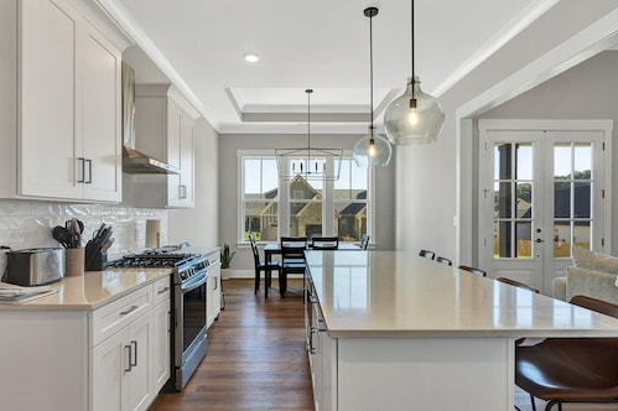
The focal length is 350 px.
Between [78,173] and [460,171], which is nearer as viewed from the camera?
[78,173]

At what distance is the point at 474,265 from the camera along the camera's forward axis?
443 cm

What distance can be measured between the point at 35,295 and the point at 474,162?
4553mm

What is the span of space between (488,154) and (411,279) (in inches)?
123

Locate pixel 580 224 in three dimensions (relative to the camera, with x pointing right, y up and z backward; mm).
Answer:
(3461, -252, -4706)

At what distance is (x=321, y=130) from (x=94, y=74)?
4.89 metres

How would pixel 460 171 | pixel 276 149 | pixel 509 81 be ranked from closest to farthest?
pixel 509 81 → pixel 460 171 → pixel 276 149

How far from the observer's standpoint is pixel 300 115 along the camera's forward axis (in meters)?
6.36

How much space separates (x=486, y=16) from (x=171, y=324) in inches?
134

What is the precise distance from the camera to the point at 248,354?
310 centimetres

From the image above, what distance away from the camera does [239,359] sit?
3.00 metres

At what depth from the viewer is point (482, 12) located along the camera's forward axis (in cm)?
289

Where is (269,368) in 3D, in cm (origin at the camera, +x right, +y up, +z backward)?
(-33, -132, -284)

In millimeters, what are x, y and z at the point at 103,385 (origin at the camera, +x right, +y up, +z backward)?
(-961, -841, -1592)

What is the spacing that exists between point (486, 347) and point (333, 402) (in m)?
0.56

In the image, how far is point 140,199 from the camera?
3.36 meters

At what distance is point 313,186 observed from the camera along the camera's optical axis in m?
6.94

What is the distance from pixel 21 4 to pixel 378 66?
10.3 ft

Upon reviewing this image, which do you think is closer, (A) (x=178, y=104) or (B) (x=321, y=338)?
(B) (x=321, y=338)

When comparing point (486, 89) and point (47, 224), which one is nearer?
point (47, 224)

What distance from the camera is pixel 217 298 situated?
3927mm

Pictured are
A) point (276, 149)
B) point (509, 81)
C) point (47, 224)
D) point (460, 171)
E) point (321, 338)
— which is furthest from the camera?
point (276, 149)

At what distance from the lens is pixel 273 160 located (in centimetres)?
691
